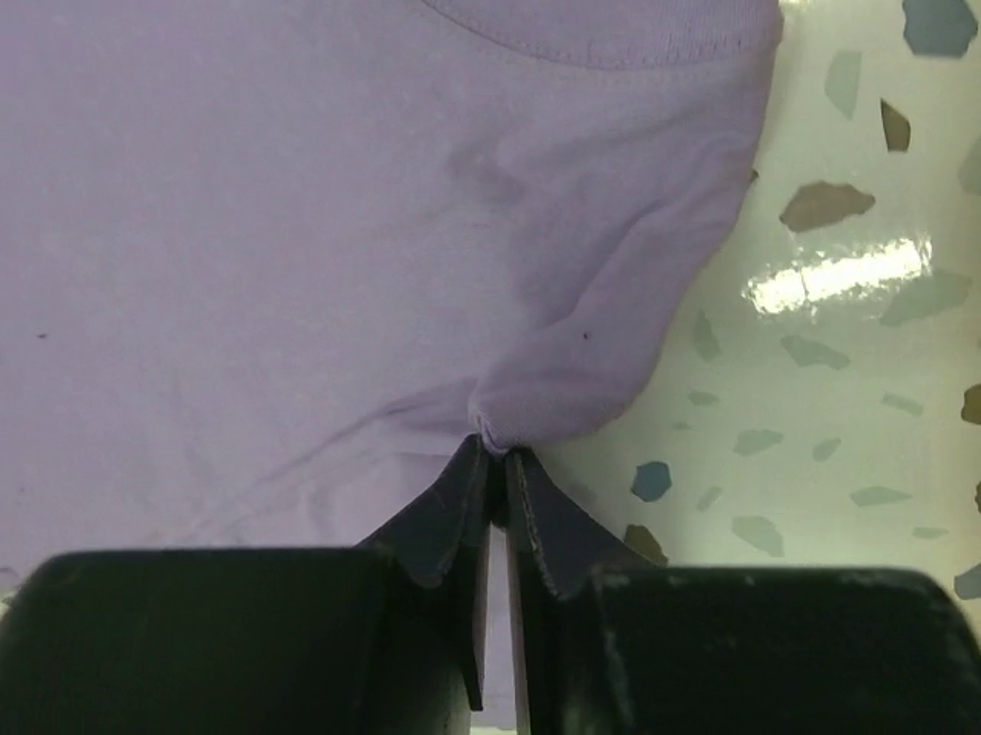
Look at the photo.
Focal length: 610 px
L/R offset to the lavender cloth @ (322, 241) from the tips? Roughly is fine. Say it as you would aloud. Left by six centimetres.
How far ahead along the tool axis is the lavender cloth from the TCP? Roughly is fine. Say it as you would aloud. Seven centimetres.
